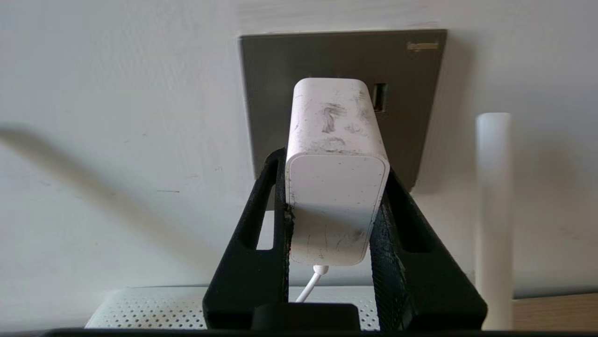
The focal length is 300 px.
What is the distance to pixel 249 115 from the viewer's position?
0.138 meters

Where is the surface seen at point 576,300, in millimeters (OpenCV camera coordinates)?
(216, 98, 236)

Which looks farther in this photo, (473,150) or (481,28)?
(473,150)

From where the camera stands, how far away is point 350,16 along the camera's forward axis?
0.127 metres

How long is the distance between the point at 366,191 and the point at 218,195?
0.102m

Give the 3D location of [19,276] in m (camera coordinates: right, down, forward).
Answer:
(-0.179, 0.066, 0.194)

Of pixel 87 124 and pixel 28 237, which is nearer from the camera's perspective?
pixel 87 124

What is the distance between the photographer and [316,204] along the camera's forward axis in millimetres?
97

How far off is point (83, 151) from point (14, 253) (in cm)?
9.3

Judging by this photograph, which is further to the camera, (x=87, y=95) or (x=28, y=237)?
(x=28, y=237)

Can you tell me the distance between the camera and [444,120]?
0.153 metres

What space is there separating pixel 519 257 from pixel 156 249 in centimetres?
24.7

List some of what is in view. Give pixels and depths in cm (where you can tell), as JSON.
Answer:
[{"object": "thin white cord", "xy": [308, 288]}, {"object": "white router", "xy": [154, 306], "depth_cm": 19.3}, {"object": "adapter", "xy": [336, 186], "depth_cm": 9.1}, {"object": "dark grey wall socket", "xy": [343, 61], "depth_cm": 12.8}]

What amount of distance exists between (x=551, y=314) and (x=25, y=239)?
14.25 inches

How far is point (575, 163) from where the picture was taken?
0.173m

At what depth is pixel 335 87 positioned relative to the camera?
0.109m

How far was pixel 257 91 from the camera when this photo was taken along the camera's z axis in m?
0.133

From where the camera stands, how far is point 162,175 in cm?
16.2
